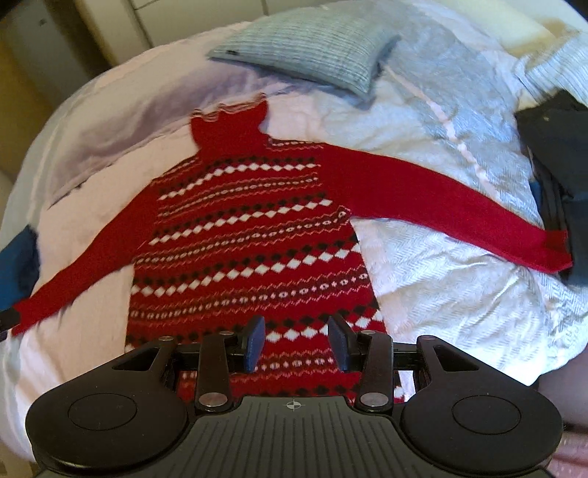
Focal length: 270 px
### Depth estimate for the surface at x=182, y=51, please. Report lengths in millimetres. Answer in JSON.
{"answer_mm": 592}

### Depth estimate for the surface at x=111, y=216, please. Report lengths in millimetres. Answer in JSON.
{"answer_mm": 491}

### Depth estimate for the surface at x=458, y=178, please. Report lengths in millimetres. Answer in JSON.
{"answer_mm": 419}

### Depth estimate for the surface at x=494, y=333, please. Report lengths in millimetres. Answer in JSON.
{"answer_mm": 297}

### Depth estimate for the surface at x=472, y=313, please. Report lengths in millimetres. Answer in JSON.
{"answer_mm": 319}

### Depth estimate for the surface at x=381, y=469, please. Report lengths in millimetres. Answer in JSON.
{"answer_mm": 36}

